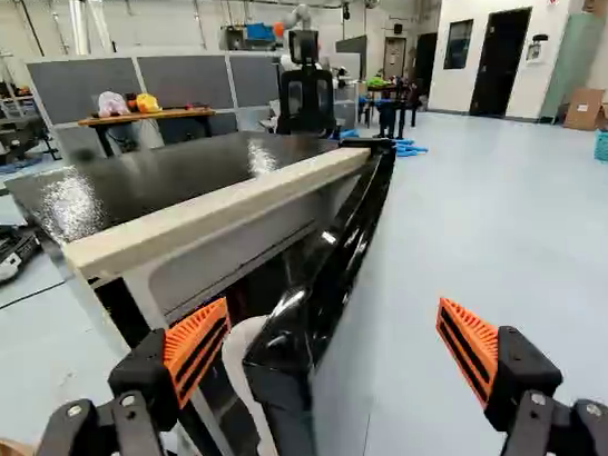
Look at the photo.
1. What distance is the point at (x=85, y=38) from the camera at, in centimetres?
About 244.7 centimetres from the camera.
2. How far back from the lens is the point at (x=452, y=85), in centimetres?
654.9 centimetres, roughly.
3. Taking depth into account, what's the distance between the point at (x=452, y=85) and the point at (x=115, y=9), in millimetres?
It comes to 7267 millimetres.
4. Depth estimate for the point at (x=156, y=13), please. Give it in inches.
Somewhere near 223.4 inches.
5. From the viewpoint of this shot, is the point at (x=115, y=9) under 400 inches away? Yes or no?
Yes
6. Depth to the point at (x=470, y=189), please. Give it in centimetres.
Depth: 230.0 centimetres.
